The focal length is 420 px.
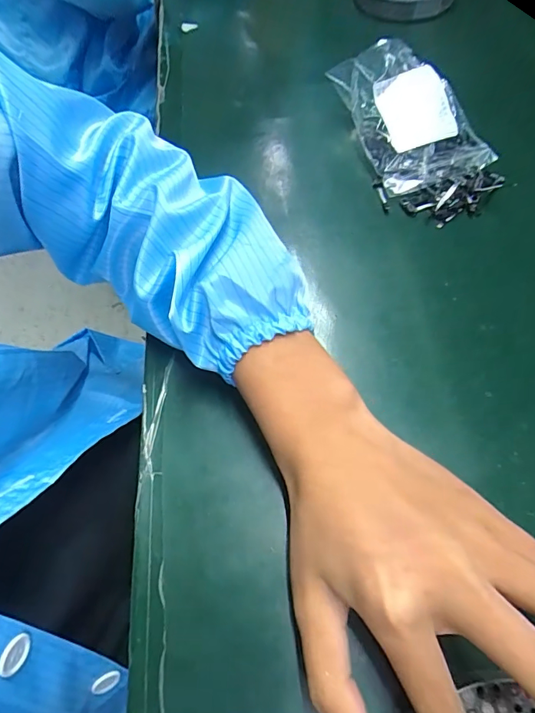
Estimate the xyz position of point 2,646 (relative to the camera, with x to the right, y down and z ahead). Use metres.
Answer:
(-0.142, 0.155, 0.226)

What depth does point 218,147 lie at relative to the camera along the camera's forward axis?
0.495m

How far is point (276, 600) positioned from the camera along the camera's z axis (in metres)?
0.211

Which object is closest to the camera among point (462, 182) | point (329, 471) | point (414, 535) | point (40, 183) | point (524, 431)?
point (414, 535)

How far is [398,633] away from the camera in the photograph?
155 mm

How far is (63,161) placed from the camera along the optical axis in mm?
224

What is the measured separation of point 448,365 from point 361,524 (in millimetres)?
135

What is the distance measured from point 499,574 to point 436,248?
22.4 centimetres

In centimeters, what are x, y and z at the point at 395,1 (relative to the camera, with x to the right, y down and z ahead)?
(13.8, -38.3, 45.6)

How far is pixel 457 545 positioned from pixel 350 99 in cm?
36.9

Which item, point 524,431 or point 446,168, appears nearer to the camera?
point 524,431

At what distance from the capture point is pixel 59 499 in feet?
0.928

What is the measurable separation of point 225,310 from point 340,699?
0.178 metres

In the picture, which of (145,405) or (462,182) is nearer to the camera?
(145,405)

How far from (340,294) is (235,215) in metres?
0.093

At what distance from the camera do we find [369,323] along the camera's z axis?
0.289m

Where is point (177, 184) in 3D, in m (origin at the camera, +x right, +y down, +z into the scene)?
(-0.054, -0.102, 0.250)

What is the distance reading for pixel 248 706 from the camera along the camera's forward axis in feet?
0.635

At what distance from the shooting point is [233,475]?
243 mm

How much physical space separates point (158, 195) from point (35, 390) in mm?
155

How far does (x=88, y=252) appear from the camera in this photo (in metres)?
0.262

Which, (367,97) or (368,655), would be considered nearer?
(368,655)

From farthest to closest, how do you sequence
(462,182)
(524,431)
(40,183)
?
(462,182)
(524,431)
(40,183)
